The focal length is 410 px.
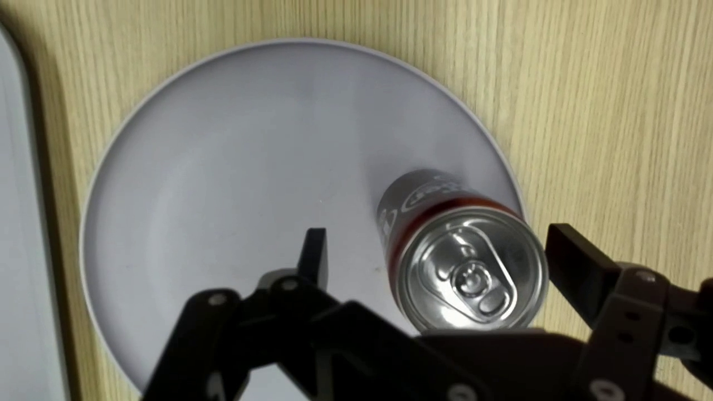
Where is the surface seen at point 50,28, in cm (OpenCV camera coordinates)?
(-17.8, -9.6, 23.3)

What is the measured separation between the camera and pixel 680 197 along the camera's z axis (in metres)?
0.243

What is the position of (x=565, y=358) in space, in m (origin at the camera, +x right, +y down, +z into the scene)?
(0.043, 0.034, 0.085)

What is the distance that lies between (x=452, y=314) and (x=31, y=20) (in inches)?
10.91

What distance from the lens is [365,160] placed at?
240 millimetres

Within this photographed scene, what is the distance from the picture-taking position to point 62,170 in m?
0.248

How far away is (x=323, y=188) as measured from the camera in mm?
244

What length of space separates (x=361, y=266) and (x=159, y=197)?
0.129m

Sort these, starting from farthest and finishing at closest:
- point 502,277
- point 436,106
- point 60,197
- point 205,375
point 60,197
point 436,106
point 502,277
point 205,375

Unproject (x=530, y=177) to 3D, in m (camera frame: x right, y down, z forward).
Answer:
(0.102, -0.011, 0.243)

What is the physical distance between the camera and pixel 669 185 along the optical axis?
0.792ft

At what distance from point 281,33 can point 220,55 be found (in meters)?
0.036

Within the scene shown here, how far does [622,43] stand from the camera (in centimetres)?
22.8

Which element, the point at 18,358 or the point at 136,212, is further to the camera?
the point at 18,358

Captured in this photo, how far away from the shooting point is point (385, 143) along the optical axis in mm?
238

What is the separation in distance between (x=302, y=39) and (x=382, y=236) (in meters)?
0.115

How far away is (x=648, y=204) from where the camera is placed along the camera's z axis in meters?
0.244

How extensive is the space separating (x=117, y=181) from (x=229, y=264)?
81mm

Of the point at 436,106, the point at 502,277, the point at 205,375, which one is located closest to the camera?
the point at 205,375

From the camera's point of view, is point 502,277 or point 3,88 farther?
point 3,88

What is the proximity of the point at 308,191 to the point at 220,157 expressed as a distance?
55mm

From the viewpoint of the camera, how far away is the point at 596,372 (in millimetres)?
72

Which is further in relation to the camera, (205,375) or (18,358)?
(18,358)
